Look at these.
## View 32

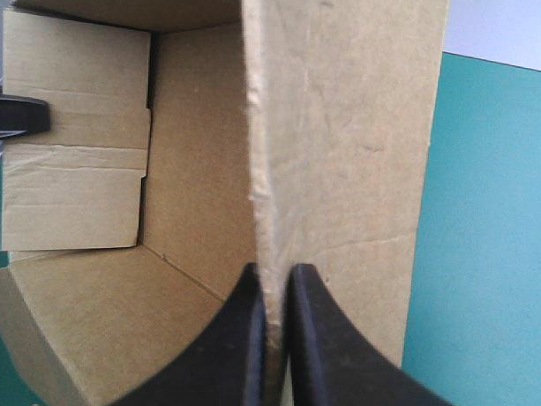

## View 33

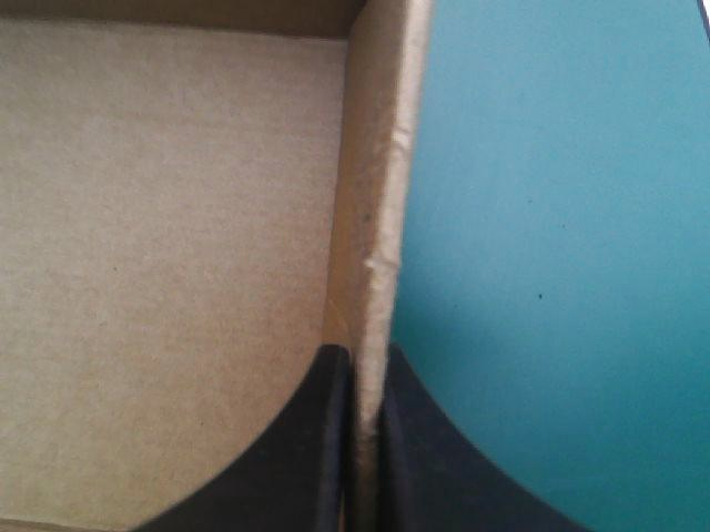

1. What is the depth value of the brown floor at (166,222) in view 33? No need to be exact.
Approx. 194 millimeters.
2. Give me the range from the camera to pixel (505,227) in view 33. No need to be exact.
Approx. 197 millimeters.
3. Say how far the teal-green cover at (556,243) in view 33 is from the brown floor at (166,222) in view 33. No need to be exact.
Approx. 138 millimeters.
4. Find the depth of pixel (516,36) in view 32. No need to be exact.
Approx. 518 millimeters.
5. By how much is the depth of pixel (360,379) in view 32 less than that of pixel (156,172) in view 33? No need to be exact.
124 millimeters.
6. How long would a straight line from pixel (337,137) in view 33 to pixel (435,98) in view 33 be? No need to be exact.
Approx. 38 millimeters.
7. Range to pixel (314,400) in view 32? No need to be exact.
Approx. 66 millimeters.
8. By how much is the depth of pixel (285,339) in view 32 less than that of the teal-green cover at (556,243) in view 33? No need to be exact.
91 millimeters.
